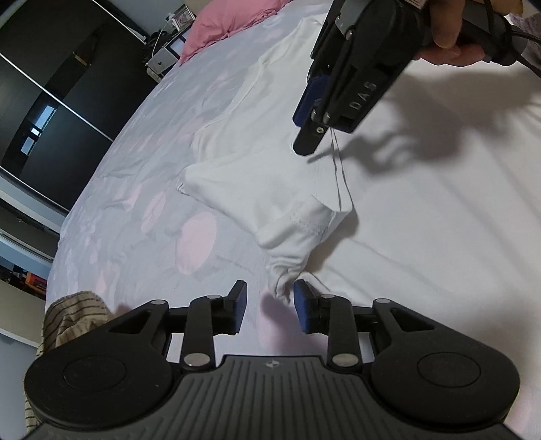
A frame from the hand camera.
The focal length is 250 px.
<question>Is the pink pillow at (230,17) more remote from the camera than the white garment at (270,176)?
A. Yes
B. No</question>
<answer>A. Yes</answer>
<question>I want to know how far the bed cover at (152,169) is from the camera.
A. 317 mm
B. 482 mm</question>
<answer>B. 482 mm</answer>
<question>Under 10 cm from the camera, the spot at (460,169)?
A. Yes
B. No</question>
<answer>B. No</answer>
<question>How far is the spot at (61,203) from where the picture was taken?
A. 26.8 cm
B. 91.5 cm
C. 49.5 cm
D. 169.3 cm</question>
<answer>D. 169.3 cm</answer>
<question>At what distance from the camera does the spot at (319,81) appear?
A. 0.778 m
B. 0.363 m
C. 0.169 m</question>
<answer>C. 0.169 m</answer>
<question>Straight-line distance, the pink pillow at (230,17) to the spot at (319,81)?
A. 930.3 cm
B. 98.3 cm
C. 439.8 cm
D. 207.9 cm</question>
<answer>B. 98.3 cm</answer>
